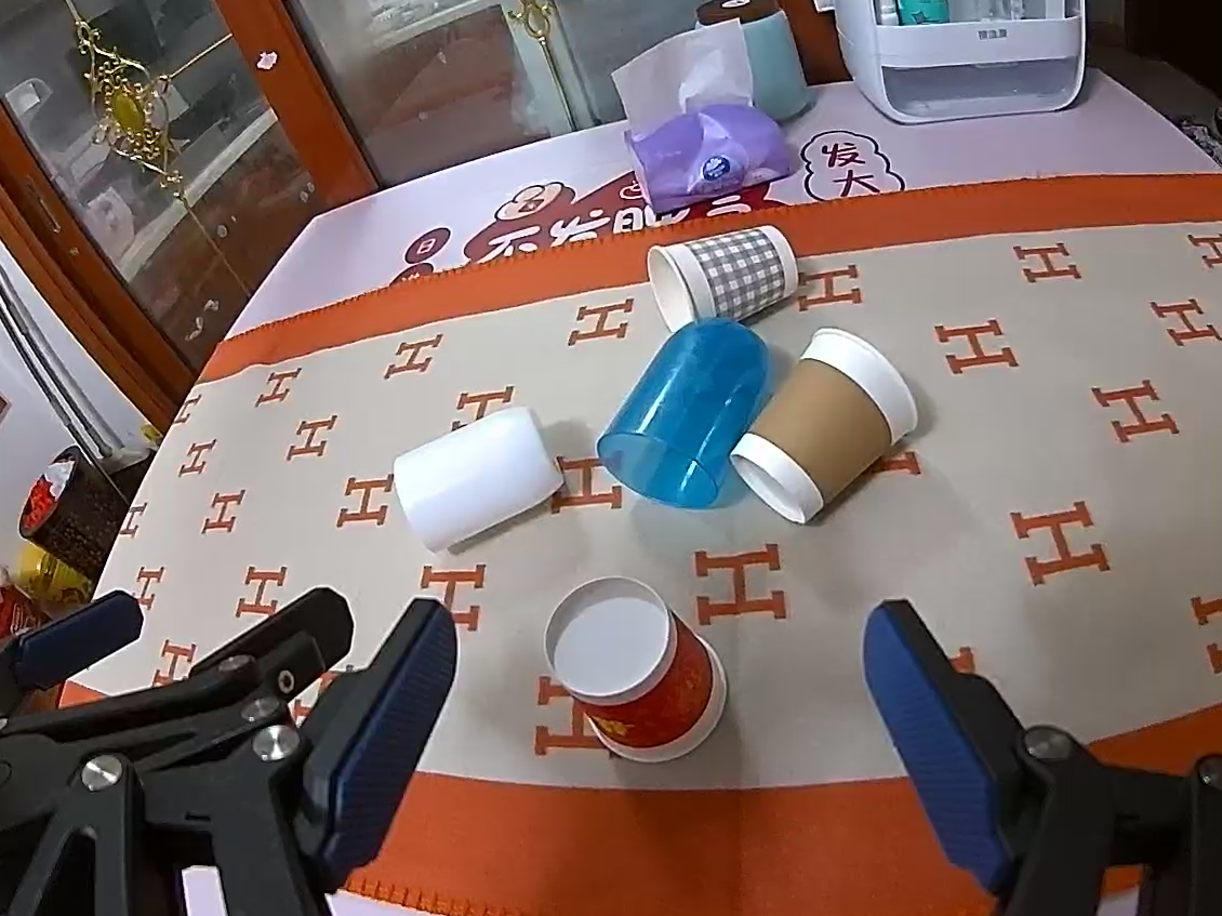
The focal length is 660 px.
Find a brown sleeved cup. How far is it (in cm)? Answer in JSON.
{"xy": [840, 411], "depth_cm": 32.1}
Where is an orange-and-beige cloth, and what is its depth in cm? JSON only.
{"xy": [1165, 499], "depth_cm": 29.1}
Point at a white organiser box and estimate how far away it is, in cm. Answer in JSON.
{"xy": [972, 64], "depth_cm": 52.0}
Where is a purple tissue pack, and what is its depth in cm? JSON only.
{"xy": [708, 153], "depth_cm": 55.6}
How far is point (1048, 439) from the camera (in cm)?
33.9
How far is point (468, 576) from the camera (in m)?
0.384
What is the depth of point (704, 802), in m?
0.269
